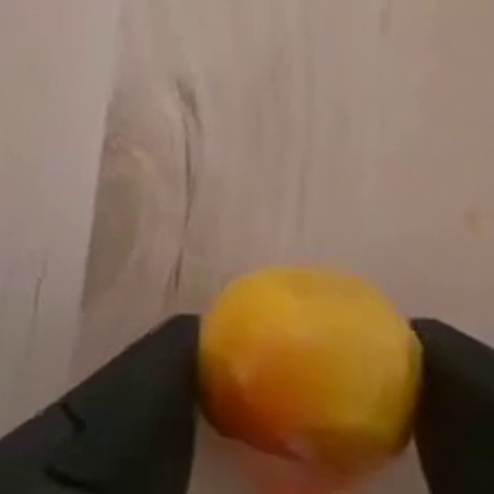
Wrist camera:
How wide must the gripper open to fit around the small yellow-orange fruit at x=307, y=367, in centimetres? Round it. Around 3 cm across.
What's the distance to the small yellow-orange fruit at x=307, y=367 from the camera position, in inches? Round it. Roughly 4 in.
